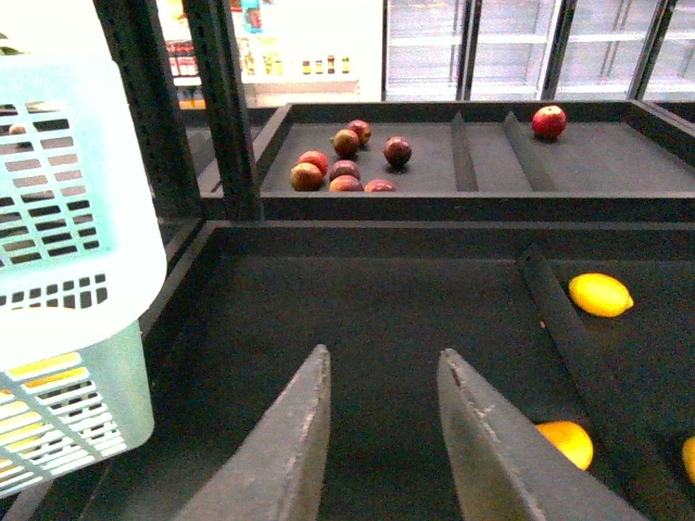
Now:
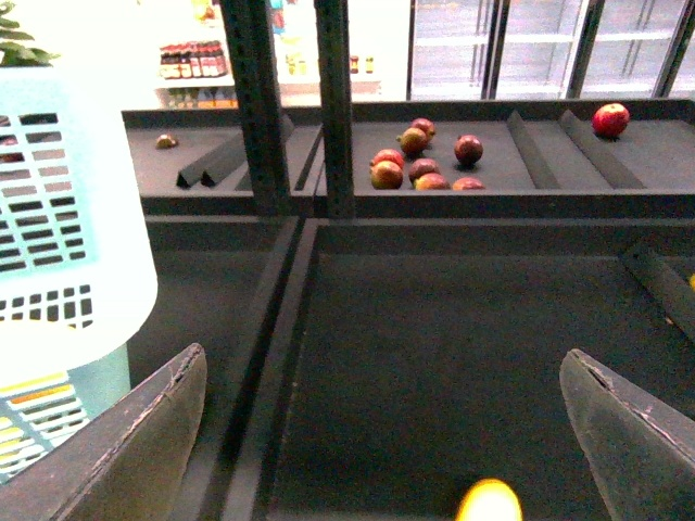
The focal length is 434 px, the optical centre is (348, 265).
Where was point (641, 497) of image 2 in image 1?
on the gripper
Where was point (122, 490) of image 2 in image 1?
on the gripper
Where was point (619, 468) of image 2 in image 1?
on the gripper
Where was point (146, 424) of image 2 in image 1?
on the gripper
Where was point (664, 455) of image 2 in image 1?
on the gripper
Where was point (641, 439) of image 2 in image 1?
on the gripper
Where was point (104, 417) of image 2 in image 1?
on the gripper
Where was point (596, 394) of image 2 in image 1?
on the gripper
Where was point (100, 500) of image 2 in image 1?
on the gripper
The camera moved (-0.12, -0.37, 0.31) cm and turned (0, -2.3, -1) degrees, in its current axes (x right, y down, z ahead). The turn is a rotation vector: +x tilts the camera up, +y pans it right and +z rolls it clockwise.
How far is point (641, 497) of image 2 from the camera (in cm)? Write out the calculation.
In image 1: it moves with the camera, so can't triangulate
Estimated depth ~ 7.6 cm
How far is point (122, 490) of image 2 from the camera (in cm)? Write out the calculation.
In image 1: it moves with the camera, so can't triangulate
Estimated depth ~ 6.9 cm
